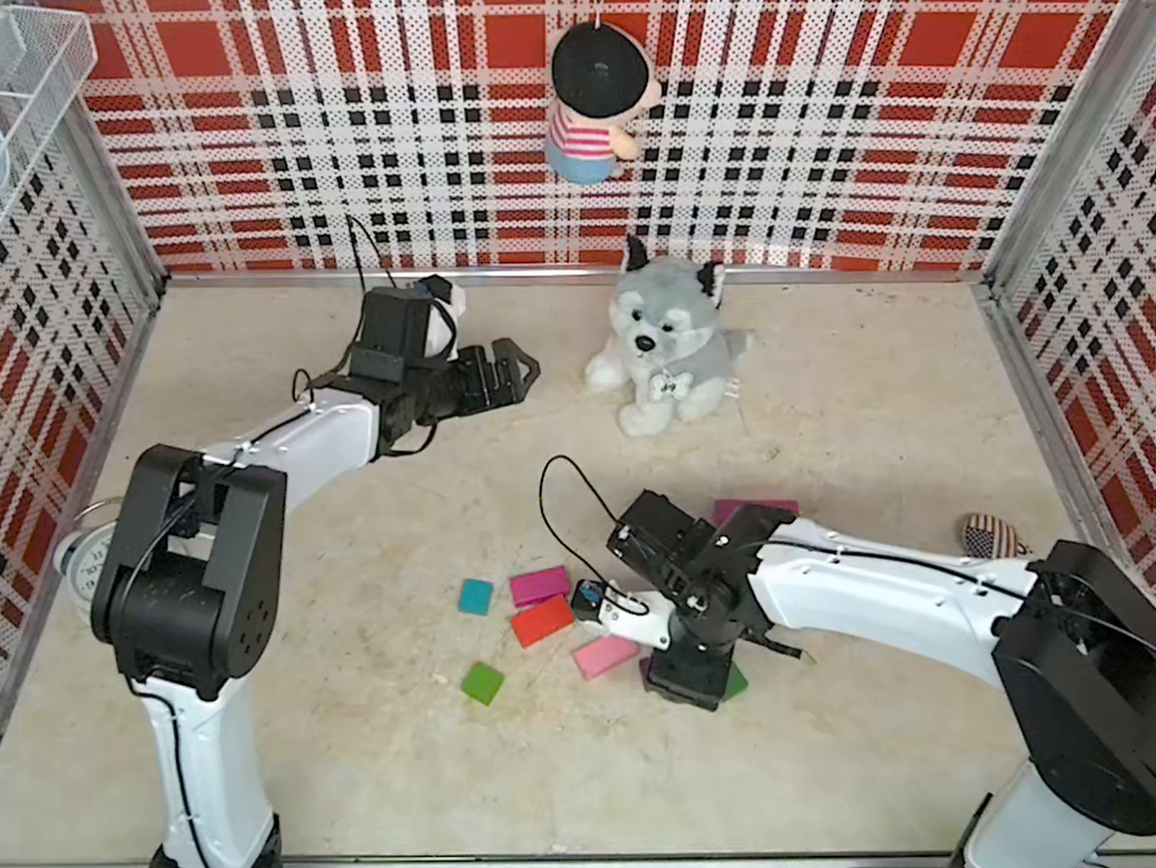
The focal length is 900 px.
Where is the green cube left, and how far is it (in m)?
(486, 684), 0.884 m
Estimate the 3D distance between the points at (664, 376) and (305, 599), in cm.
45.7
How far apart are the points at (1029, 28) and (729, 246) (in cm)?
44.7
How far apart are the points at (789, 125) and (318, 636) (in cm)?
81.0
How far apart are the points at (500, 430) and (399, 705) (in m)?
0.34
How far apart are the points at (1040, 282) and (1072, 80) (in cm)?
27.4
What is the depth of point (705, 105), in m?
1.09
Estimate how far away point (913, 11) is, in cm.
98.7
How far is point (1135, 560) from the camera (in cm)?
101.8
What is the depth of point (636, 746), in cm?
84.7
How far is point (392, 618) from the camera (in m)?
0.93
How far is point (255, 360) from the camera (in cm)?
115.5
